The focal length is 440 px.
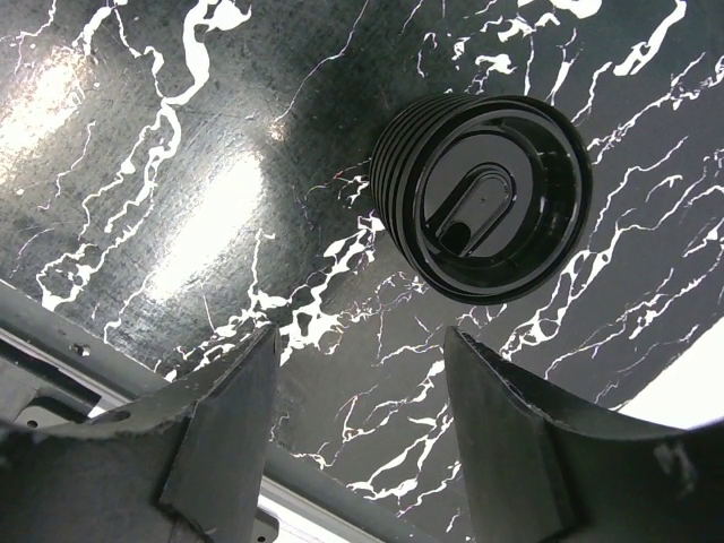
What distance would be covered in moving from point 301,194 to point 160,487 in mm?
217

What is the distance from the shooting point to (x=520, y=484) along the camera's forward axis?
7.6cm

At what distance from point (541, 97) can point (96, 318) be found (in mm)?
304

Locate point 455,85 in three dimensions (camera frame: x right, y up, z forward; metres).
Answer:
(0.051, 0.110, 0.254)

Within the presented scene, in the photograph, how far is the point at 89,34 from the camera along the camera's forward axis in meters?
0.22

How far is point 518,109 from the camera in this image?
17.8 cm

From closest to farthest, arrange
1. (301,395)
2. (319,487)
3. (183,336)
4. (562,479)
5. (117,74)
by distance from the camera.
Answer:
1. (562,479)
2. (117,74)
3. (183,336)
4. (301,395)
5. (319,487)

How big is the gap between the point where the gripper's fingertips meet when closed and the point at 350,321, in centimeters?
14.9

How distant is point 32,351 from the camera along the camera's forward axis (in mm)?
282

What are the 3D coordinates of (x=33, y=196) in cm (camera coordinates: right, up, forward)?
(-18.6, 4.5, 24.5)

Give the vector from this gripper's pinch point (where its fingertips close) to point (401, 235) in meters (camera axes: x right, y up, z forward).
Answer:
(0.017, 0.037, 0.043)

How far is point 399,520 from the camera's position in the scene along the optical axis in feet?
1.22

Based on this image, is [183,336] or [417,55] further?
[183,336]

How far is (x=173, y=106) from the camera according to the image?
0.784 feet

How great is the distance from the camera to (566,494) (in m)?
0.06

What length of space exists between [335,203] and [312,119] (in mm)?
50

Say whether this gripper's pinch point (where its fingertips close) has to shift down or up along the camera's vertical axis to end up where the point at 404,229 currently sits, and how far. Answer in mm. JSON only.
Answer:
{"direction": "up", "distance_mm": 39}

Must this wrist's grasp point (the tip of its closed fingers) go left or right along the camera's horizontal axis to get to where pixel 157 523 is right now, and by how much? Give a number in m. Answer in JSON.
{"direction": "left", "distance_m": 0.030}

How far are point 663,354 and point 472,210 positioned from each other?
0.818 ft

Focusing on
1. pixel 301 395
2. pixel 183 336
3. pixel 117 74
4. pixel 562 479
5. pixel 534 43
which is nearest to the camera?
pixel 562 479

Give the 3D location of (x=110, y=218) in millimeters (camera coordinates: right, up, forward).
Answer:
(-148, 33, 254)

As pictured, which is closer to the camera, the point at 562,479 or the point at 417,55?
the point at 562,479

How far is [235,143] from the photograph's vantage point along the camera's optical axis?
0.25m

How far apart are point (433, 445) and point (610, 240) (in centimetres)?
19.9

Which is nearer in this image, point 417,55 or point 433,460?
point 417,55

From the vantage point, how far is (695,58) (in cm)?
26.9

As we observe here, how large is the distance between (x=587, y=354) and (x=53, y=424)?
37.3 cm
